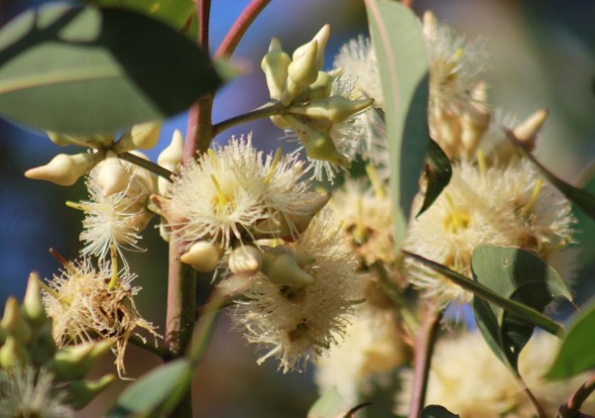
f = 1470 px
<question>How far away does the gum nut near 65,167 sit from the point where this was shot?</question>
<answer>Around 29.7 centimetres.</answer>
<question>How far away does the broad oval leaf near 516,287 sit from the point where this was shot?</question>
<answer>Around 31.6 centimetres.</answer>
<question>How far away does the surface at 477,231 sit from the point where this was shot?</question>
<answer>Around 34.6 centimetres.</answer>
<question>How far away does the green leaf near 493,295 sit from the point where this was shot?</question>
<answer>Around 29.0 centimetres.</answer>
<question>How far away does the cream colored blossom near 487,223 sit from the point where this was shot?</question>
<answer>Around 34.8 centimetres.</answer>
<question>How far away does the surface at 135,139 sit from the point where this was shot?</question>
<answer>Around 29.9 centimetres.</answer>
